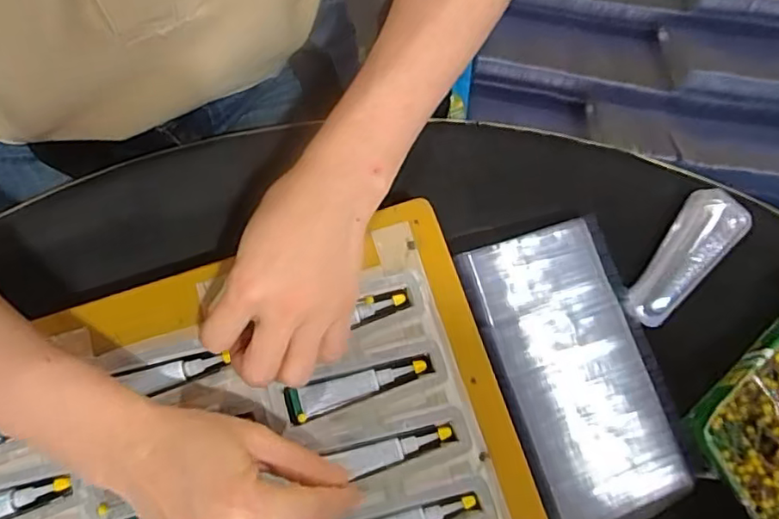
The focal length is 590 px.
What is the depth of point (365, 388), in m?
0.36
